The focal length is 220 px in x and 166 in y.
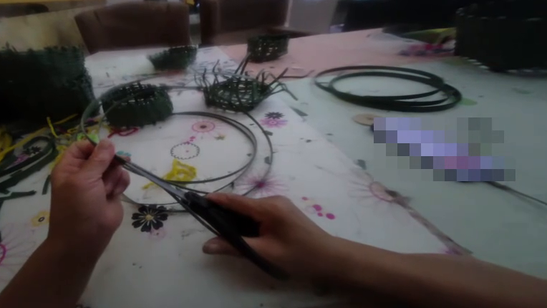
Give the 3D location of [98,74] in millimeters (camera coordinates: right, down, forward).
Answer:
(-665, -402, 666)

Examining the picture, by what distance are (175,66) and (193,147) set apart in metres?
0.561

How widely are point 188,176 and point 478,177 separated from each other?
0.442 meters

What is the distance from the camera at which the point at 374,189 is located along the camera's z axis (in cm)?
40.2

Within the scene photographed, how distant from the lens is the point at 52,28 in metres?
0.830

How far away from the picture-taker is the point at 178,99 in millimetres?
565

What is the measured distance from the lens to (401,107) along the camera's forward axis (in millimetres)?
614

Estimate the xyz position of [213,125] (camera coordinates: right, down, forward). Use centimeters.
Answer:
(-12.7, -8.1, 48.0)

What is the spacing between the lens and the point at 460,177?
0.491m

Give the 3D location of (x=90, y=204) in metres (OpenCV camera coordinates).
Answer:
(-0.150, 0.061, 0.161)

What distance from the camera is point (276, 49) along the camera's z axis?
32.51 inches

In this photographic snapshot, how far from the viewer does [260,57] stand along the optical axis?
0.832 meters

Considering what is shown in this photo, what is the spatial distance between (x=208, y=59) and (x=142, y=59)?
0.993ft

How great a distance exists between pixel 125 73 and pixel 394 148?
2.832 feet

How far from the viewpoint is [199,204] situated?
21.8 cm

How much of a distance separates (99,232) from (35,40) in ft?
4.726

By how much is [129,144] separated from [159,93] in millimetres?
167

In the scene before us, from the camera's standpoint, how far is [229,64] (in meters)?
0.809
